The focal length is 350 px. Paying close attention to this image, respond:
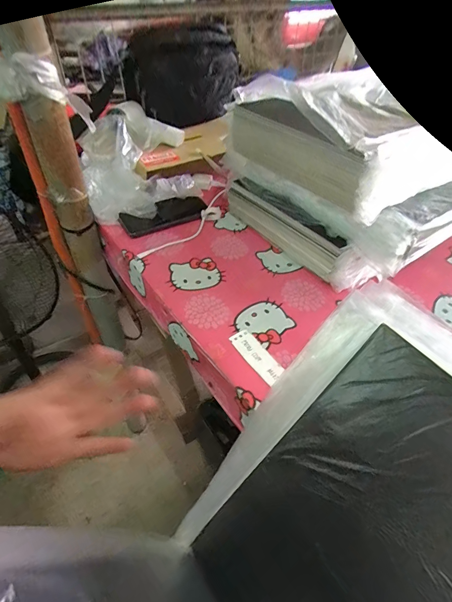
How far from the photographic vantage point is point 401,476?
0.268m

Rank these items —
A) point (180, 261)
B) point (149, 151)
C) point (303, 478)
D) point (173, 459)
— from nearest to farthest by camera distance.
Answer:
point (303, 478) < point (180, 261) < point (149, 151) < point (173, 459)

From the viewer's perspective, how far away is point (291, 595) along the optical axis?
337 millimetres

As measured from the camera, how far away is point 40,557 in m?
0.188

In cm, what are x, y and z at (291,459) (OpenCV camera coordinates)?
(6.3, 15.2, 33.1)

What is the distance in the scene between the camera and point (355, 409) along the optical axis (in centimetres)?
29.1

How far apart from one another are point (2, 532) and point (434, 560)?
288 mm

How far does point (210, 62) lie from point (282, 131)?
0.376m

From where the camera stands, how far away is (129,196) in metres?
0.636

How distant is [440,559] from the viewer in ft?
0.826

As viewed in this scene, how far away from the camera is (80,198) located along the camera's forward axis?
58.1 cm

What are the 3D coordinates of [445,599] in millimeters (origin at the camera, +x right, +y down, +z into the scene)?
(159, 216, 251)

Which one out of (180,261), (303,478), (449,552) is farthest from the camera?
(180,261)

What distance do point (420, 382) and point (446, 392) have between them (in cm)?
1.8

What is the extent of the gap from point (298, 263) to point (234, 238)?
0.416ft

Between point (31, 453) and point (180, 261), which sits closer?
point (31, 453)

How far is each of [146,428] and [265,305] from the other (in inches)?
34.98

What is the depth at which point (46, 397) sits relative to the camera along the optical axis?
0.251m

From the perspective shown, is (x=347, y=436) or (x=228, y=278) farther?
(x=228, y=278)

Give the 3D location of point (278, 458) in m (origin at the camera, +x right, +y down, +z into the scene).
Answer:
(0.052, 0.154, 0.339)

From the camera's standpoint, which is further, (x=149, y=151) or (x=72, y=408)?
(x=149, y=151)

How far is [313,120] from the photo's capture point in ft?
1.434

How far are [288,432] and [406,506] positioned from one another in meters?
0.107
